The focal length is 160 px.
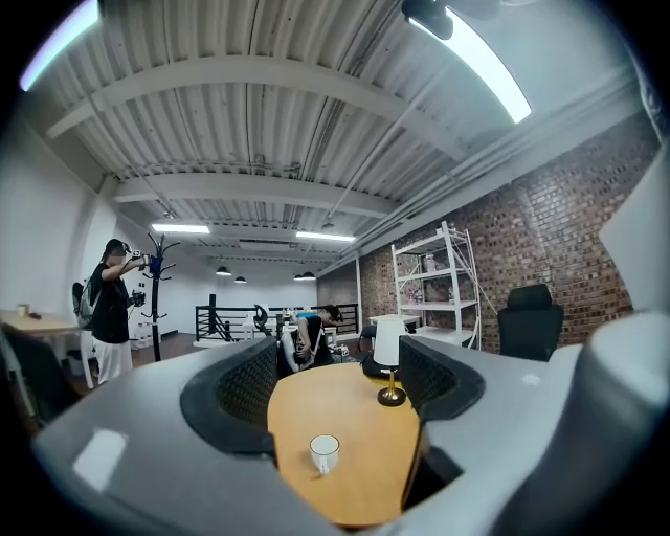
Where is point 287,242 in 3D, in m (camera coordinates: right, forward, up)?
(-1.370, 4.291, 0.607)

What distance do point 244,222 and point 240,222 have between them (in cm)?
10.0

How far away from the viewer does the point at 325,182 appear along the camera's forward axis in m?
2.341

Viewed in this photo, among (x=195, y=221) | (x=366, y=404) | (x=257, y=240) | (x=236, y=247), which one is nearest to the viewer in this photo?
(x=366, y=404)

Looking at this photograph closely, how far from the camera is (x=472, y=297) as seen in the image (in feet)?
5.581

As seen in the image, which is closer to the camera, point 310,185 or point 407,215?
point 310,185

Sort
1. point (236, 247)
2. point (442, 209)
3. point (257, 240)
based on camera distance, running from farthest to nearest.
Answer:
point (236, 247) → point (257, 240) → point (442, 209)

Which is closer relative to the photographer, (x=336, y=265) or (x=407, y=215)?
(x=407, y=215)

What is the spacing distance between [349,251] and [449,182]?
3.462 meters

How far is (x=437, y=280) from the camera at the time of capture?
226.9 centimetres

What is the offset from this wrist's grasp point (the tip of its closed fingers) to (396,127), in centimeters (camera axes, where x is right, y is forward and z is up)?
(49.9, 92.7, 121.3)

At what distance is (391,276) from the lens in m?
3.344

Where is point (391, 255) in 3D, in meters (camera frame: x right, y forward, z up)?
(1.208, 3.370, 0.177)

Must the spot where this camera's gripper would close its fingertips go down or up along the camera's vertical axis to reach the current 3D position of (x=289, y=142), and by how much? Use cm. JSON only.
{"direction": "up", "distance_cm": 148.7}

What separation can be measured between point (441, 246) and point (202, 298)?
650.2 cm

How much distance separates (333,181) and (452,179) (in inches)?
66.52

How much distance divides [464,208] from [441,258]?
0.815 meters

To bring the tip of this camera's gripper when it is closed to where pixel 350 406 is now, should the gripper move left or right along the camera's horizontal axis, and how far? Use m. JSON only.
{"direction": "right", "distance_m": 0.052}

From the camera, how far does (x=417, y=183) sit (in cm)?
231.3

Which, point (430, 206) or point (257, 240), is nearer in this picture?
point (430, 206)

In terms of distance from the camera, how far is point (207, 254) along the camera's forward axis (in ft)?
14.033

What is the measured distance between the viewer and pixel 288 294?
5095 mm

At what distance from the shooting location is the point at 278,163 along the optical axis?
1865 millimetres

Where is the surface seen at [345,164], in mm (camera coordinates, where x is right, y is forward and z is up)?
(135, 1976, 1376)

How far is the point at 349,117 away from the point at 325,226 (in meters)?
1.735

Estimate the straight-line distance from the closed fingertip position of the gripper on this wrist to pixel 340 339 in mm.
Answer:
4386

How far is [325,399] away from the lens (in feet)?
1.975
